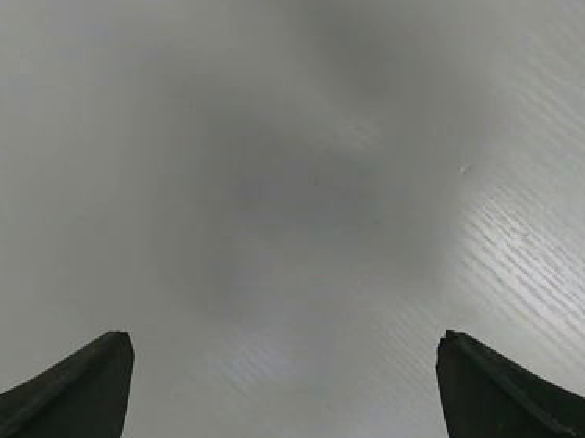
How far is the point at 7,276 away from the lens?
30.3 centimetres

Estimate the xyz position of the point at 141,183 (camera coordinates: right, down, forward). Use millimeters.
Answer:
(-69, -16, 283)

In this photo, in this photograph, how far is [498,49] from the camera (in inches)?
9.80

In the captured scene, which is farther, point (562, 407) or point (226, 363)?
point (226, 363)

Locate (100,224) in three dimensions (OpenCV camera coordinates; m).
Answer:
(-0.090, 0.003, 0.290)

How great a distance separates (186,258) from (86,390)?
173 millimetres

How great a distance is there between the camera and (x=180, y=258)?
28.6 centimetres

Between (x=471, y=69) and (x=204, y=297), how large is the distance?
0.504 ft

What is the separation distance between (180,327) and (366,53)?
0.492 feet

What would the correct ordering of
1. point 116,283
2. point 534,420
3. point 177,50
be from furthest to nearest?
point 116,283, point 177,50, point 534,420

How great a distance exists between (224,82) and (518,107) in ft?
0.403

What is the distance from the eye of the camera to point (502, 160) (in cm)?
25.5

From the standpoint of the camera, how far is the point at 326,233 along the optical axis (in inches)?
10.72

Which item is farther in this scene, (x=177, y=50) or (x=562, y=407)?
(x=177, y=50)

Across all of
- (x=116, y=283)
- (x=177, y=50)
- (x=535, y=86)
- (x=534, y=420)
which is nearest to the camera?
(x=534, y=420)

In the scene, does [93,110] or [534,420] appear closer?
[534,420]

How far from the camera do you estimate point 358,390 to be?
281 mm

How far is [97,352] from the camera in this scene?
0.124 metres

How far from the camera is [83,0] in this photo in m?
0.275

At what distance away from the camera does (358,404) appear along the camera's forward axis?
28.2 cm

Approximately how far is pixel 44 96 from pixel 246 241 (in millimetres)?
114

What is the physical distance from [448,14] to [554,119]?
6.0cm

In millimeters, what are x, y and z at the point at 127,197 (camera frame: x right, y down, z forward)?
(-76, -9, 286)
